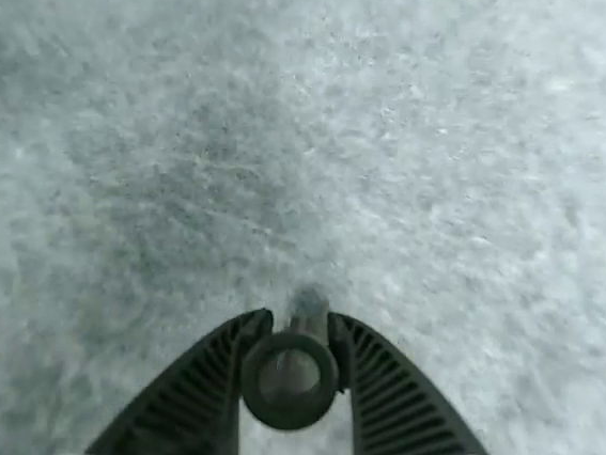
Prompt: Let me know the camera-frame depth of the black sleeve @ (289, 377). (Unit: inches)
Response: 4.0 in

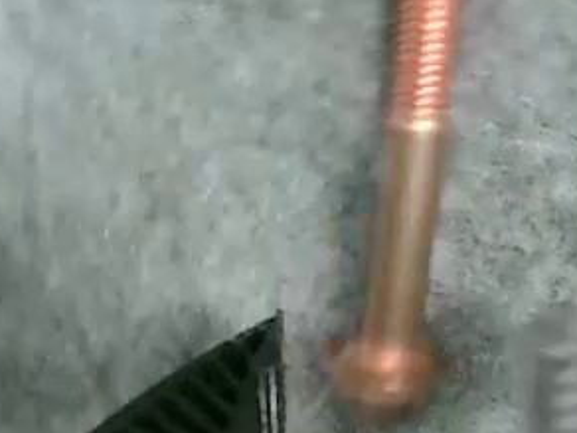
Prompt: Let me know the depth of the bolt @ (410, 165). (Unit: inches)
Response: 5.2 in

